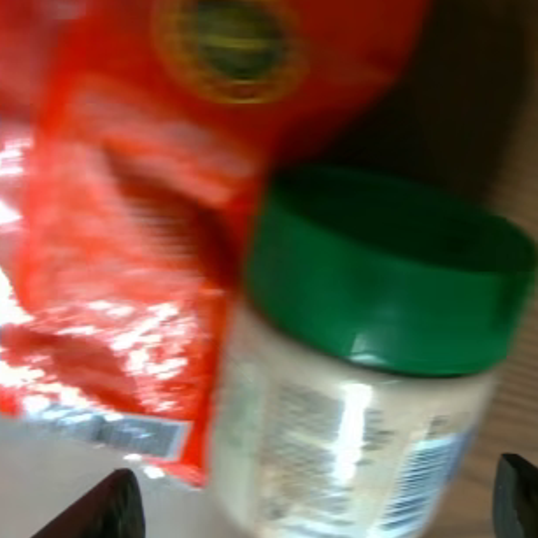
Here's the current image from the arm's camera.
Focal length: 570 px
A grasp on the green lid requires a jaw opening of about 59 mm.
